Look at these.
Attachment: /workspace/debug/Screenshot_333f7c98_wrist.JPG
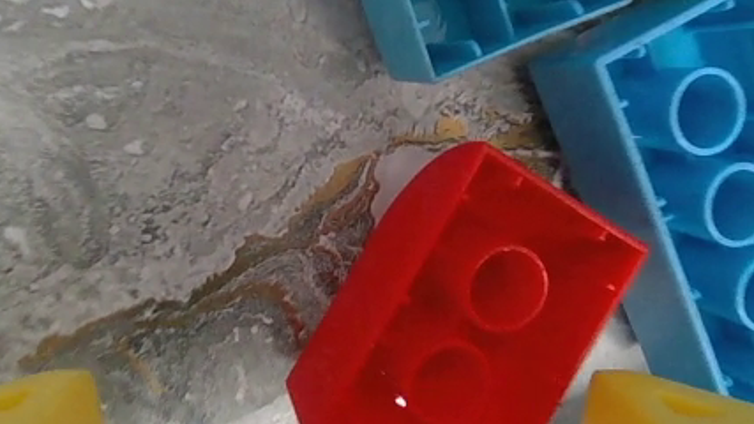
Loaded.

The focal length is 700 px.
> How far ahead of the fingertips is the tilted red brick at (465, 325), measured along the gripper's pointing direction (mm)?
~11 mm
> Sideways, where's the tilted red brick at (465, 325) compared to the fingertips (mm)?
18 mm to the right
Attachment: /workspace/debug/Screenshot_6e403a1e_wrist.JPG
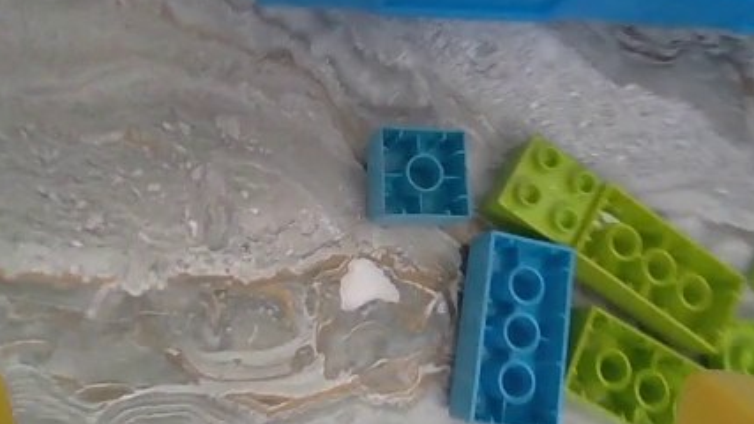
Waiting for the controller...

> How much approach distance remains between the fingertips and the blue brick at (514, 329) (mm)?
~120 mm
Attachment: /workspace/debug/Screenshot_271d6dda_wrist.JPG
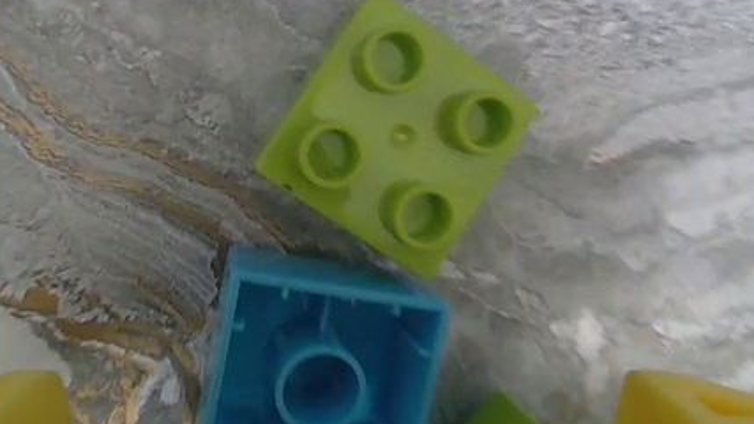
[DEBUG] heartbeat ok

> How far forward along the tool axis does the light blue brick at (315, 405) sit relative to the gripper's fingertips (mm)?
~6 mm
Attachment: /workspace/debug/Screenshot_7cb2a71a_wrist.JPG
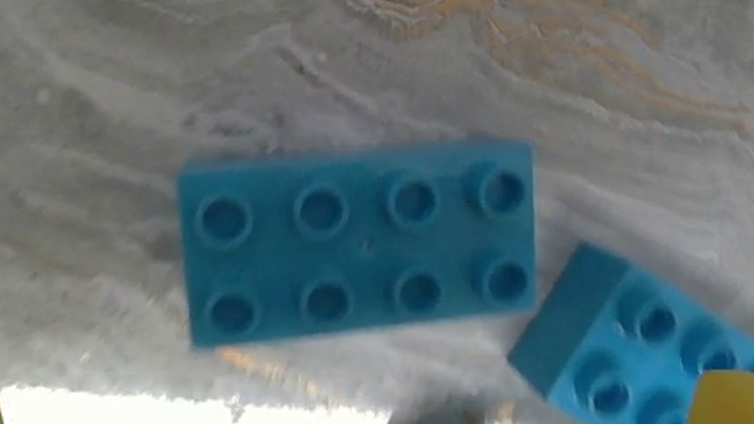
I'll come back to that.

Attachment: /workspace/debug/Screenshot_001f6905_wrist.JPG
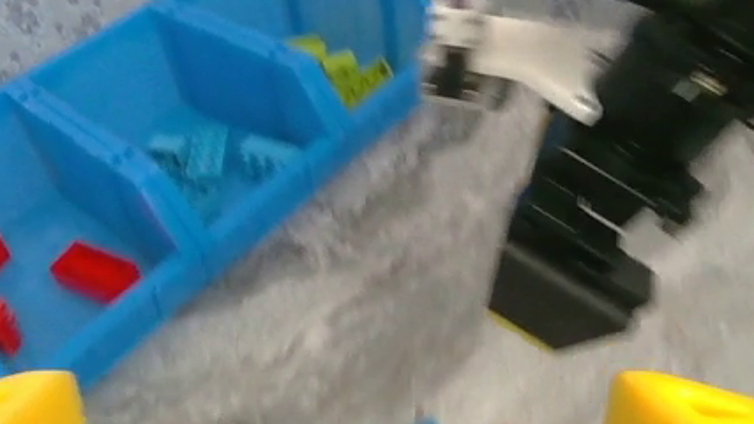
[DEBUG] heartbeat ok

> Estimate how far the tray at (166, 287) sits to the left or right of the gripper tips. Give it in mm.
118 mm to the left
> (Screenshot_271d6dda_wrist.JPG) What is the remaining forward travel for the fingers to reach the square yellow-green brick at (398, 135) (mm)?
~23 mm
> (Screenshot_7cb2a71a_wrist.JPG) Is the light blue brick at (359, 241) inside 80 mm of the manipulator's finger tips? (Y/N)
Y
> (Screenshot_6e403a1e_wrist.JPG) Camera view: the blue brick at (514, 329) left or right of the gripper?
Right
